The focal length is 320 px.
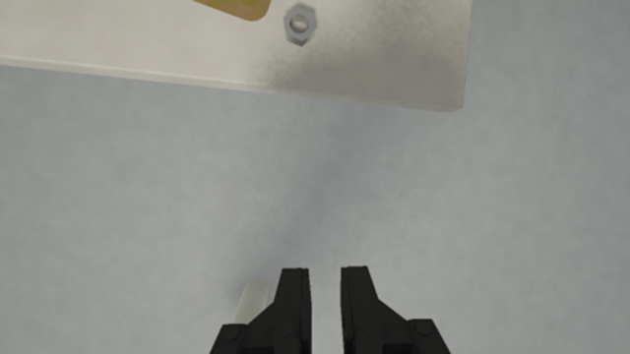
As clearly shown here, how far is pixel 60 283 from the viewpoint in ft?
3.790

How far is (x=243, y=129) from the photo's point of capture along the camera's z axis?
1.205 meters

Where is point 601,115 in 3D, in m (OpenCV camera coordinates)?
(1.178, -0.253, 1.328)

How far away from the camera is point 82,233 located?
1160mm

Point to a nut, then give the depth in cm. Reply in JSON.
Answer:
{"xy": [302, 18], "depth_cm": 28.5}

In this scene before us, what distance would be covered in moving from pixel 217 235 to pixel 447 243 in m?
0.890

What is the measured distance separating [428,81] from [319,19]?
0.116 metres

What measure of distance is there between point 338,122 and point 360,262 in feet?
1.785

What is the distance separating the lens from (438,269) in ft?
4.181

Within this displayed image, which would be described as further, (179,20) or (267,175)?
(267,175)

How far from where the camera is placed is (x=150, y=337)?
118.3 centimetres

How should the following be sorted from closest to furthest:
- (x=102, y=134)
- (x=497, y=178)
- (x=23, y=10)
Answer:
1. (x=23, y=10)
2. (x=102, y=134)
3. (x=497, y=178)

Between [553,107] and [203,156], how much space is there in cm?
139.9

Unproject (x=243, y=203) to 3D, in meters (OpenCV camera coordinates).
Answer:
(-0.266, 0.097, 1.208)

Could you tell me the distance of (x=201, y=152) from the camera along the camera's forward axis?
46.96 inches

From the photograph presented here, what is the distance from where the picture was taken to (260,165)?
1.212 metres

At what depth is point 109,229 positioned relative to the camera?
116.8 cm

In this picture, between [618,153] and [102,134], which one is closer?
[102,134]
